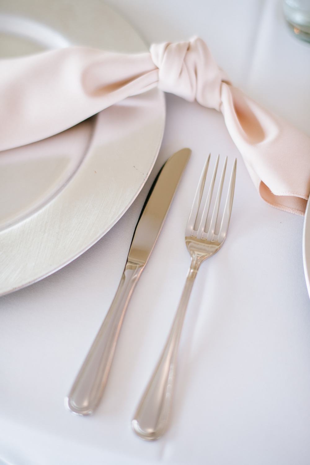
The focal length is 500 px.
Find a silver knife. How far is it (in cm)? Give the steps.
Location: (132, 273)
Opposite edges: (78, 414), (184, 148)
Apparent size = √((184 - 78)² + (414 - 148)²) = 286 px
Real size ≈ 18.3 cm
Depth = focal length × real size / apparent size = 500 × 18.3 / 286 = 32.0 cm
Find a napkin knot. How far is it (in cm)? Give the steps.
Location: (189, 71)
Opposite edges: (153, 44), (220, 100)
Apparent size = √((220 - 153)² + (100 - 44)²) = 87 px
Real size ≈ 7.1 cm
Depth = focal length × real size / apparent size = 500 × 7.1 / 87 = 40.8 cm
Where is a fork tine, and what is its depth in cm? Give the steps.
Location: (196, 202)
Opposite edges: (188, 236), (209, 153)
Apparent size = √((209 - 188)² + (236 - 153)²) = 86 px
Real size ≈ 6.2 cm
Depth = focal length × real size / apparent size = 500 × 6.2 / 86 = 36.0 cm
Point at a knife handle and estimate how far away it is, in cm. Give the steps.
Location: (102, 349)
Opposite edges: (78, 413), (135, 264)
Apparent size = √((135 - 78)² + (413 - 264)²) = 160 px
Real size ≈ 9.2 cm
Depth = focal length × real size / apparent size = 500 × 9.2 / 160 = 28.8 cm
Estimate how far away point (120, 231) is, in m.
0.352
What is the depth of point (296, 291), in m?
0.329
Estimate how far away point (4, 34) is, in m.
0.490
